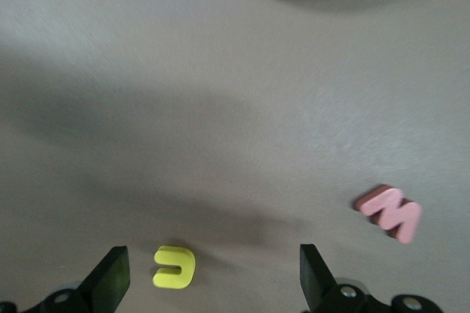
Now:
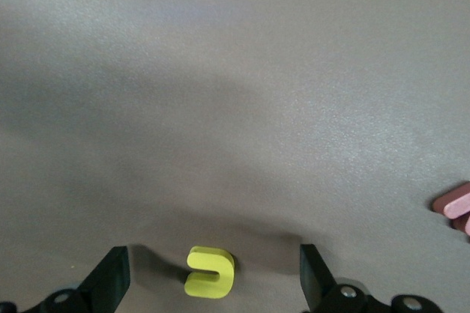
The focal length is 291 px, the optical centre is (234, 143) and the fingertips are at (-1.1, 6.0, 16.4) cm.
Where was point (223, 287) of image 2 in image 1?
[185, 279]
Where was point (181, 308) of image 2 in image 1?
[150, 298]
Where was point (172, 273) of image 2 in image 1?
[143, 268]
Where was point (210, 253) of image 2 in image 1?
[174, 251]
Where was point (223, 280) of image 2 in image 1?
[184, 273]
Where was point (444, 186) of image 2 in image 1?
[363, 189]
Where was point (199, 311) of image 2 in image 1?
[167, 299]
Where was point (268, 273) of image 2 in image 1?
[224, 265]
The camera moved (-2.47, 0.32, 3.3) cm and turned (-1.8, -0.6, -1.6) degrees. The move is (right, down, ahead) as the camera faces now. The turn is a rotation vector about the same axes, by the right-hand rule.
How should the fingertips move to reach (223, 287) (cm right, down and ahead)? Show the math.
Match in image 1: (185, 279)
Lens distortion: small
Corrected for the turn = (185, 279) rotated by (1.8, 0.6, 1.6) degrees = (185, 266)
Parallax in x = 185 - 223 = -38 px
Pixels from centre = 185 - 234 = -49 px
Depth = (focal length * move right - pixels from centre * move ahead) / parallax = (291 * (-2.47) - (-49) * 3.3) / (-38) = (-718.77 - (-161.7)) / (-38) = -557.07 / (-38) = 14.7 cm
Right of the camera = (x - centre x) * depth / focal length = (223 - 234) * 14.7 / 291 = -0.6 cm
Down from the camera = (y - centre y) * depth / focal length = (287 - 143) * 14.7 / 291 = 7.3 cm
From the fingertips = (right, down, depth) - fingertips = (-0.6, 7.3, 14.7) - (-1.1, 6.0, 16.4) = (0.5, 1.3, -1.7) cm
Is that point where the fingertips would close? maybe
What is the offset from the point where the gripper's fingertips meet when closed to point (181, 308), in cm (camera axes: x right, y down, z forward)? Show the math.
Match in image 1: (150, 298)
Lens distortion: small
Corrected for the turn = (150, 298) rotated by (1.8, 0.6, 1.6) degrees = (151, 284)
Parallax in x = 151 - 181 = -30 px
Pixels from centre = 151 - 234 = -83 px
Depth = (focal length * move right - pixels from centre * move ahead) / parallax = (291 * (-2.47) - (-83) * 3.3) / (-30) = (-718.77 - (-273.9)) / (-30) = -444.87 / (-30) = 14.8 cm
Right of the camera = (x - centre x) * depth / focal length = (181 - 234) * 14.8 / 291 = -2.7 cm
Down from the camera = (y - centre y) * depth / focal length = (308 - 143) * 14.8 / 291 = 8.4 cm
From the fingertips = (right, down, depth) - fingertips = (-2.7, 8.4, 14.8) - (-1.1, 6.0, 16.4) = (-1.6, 2.4, -1.6) cm
Is that point where the fingertips would close? no
